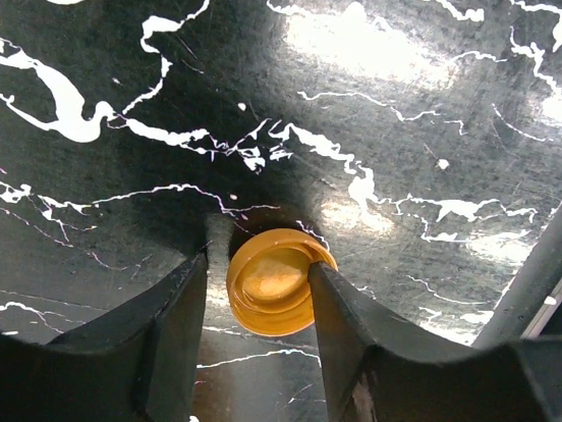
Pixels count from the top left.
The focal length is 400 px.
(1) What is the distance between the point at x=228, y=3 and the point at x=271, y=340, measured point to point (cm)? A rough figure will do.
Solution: It comes to 13 cm.
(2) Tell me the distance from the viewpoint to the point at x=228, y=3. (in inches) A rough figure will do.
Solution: The depth is 5 in.
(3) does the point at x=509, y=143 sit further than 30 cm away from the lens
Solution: no
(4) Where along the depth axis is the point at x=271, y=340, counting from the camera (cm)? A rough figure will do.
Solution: Depth: 17 cm.
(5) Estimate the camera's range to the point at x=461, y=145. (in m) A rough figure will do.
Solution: 0.14 m from the camera.
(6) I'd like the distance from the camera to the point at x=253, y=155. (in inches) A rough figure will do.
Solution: Roughly 5 in.
